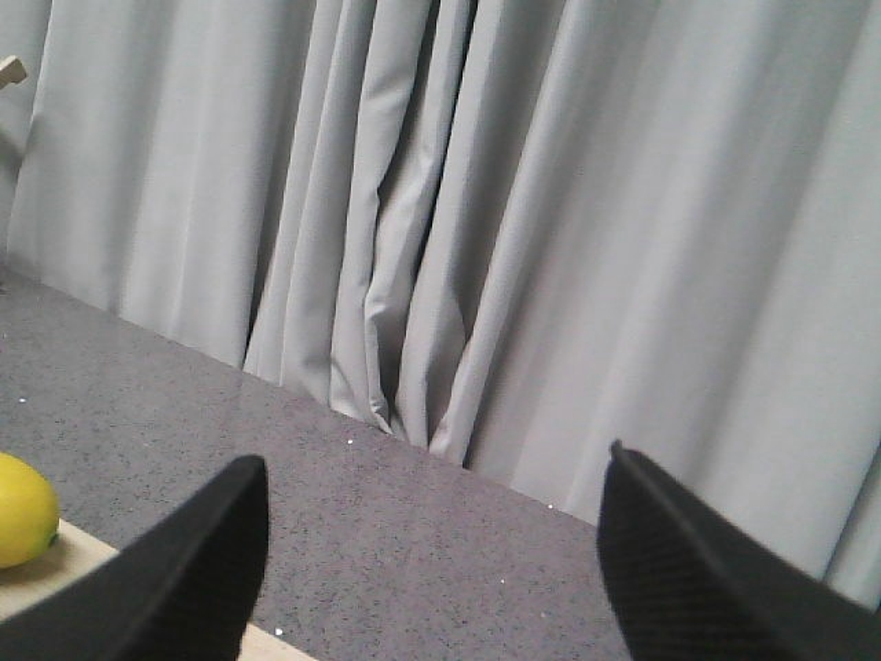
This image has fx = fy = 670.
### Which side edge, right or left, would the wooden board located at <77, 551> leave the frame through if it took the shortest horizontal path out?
left

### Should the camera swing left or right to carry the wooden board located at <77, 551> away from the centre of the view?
right

